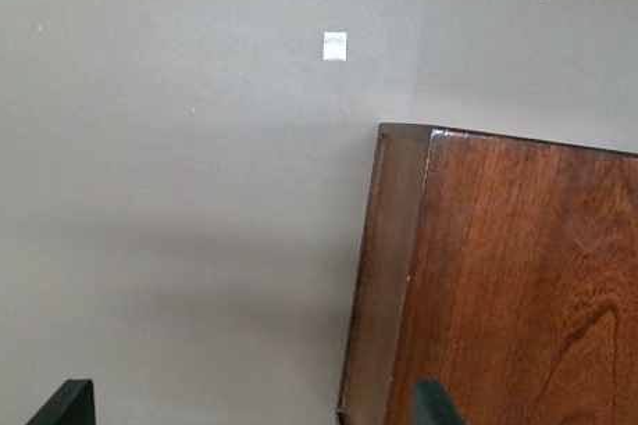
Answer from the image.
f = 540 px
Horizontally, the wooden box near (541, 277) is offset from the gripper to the right.
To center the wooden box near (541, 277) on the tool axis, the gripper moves 8 inches to the right and 1 inch down.
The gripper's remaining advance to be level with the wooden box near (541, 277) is 9 inches.
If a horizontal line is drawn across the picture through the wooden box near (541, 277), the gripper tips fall below it.
